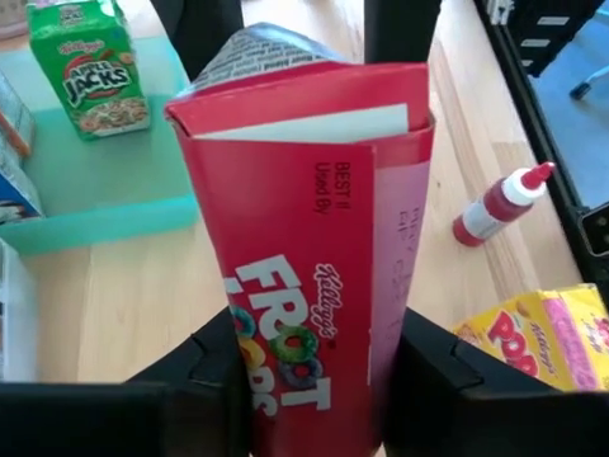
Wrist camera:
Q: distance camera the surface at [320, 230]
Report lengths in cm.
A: 6.1
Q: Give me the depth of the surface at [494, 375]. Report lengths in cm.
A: 6.4
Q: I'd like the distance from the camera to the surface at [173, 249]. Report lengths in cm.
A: 37.2
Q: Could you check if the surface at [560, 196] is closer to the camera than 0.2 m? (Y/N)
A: N
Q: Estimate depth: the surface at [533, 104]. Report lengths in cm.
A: 51.7
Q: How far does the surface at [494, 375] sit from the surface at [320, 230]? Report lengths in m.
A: 0.034
